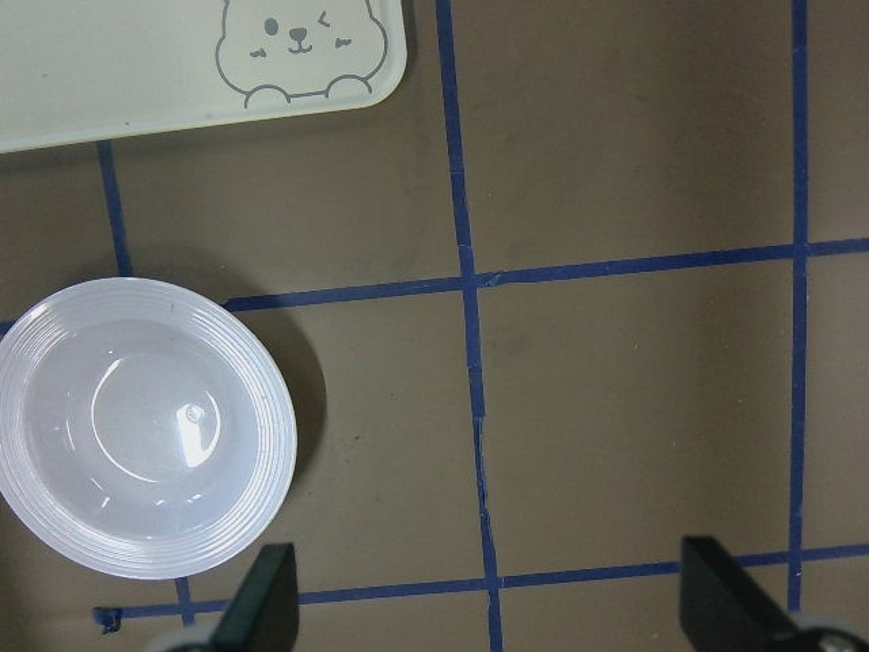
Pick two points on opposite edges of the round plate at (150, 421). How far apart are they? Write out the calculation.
Actual span ≈ 22.2 cm
Edge pixels: (148, 280), (148, 577)
Span in the image = 577 − 280 = 297 px
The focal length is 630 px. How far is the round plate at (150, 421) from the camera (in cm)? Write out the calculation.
Distance = focal length × actual span / span in the image = 630 × 22.2 / 297 = 47.1 cm
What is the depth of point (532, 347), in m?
0.466
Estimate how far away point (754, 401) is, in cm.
47.2
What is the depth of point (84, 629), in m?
0.513
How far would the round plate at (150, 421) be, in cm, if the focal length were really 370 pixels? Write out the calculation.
Distance = focal length × actual span / span in the image = 370 × 22.2 / 297 = 27.7 cm
